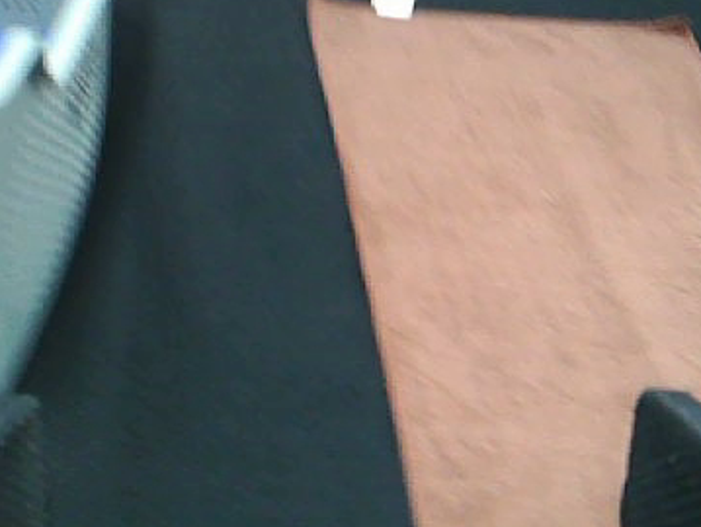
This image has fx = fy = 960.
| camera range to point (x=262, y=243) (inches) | 22 |
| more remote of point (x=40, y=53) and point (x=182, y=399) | point (x=182, y=399) |
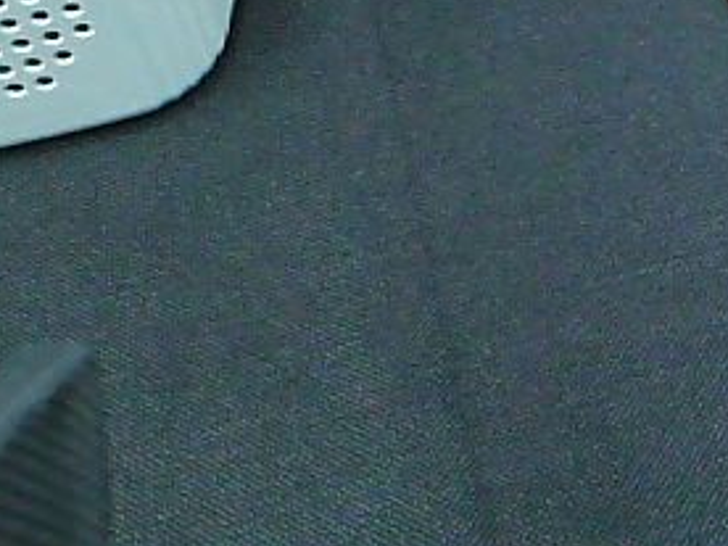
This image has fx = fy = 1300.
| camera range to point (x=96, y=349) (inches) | 17 |
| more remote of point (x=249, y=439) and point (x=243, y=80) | point (x=243, y=80) |
